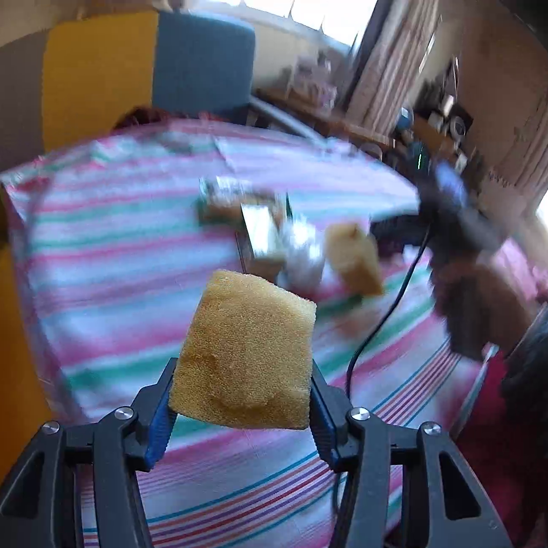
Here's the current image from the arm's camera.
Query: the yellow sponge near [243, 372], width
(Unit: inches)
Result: I'd say 2.0 inches.
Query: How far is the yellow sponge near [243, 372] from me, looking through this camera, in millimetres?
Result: 93 millimetres, roughly.
